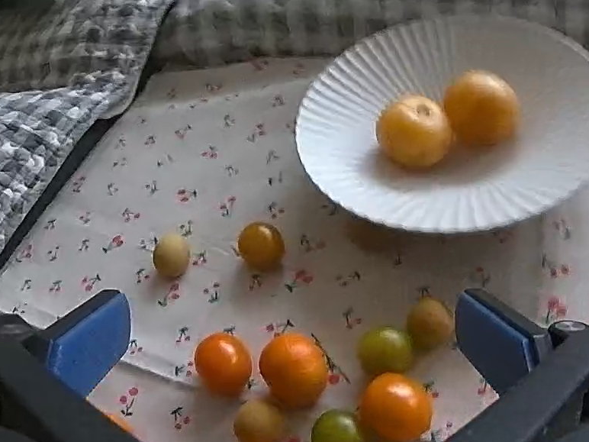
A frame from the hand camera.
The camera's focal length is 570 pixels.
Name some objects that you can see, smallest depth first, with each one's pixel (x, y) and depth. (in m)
yellow orange fruit: [294, 367]; 0.266 m
yellow orange fruit: [223, 363]; 0.285 m
yellow orange fruit: [260, 245]; 0.344 m
yellow orange fruit: [481, 108]; 0.346 m
yellow orange fruit: [414, 132]; 0.347 m
small brown round fruit: [171, 253]; 0.361 m

